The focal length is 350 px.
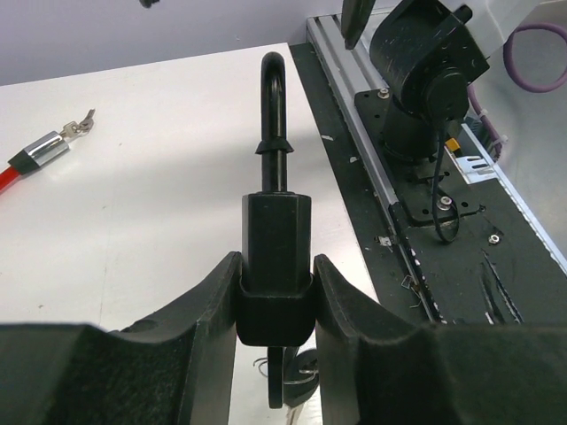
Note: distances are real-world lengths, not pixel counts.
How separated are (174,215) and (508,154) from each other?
1.198 ft

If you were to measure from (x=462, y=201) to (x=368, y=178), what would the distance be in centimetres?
10.0

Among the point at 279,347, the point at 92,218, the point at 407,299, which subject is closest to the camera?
the point at 279,347

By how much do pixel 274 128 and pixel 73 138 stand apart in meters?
0.40

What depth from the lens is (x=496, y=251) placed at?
0.31m

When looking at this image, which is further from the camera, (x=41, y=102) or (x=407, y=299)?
(x=41, y=102)

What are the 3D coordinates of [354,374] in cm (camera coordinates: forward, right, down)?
(6.4, 1.3, 2.9)

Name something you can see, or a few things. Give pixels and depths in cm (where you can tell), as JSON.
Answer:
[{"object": "key", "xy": [282, 380]}, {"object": "black padlock", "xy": [276, 257], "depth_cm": 11.2}]

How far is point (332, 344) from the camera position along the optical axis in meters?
0.09

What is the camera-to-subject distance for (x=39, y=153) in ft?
1.27

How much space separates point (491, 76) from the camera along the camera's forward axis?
0.45 meters

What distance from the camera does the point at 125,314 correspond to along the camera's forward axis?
11.62 inches

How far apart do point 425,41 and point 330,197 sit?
0.16m

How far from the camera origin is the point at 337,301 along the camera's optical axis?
0.09 m

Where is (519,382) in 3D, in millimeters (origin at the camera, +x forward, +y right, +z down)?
(32, 22, 15)

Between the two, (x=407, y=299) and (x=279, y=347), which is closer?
(x=279, y=347)

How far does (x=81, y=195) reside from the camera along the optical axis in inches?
14.64

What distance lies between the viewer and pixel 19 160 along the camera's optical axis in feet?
1.25
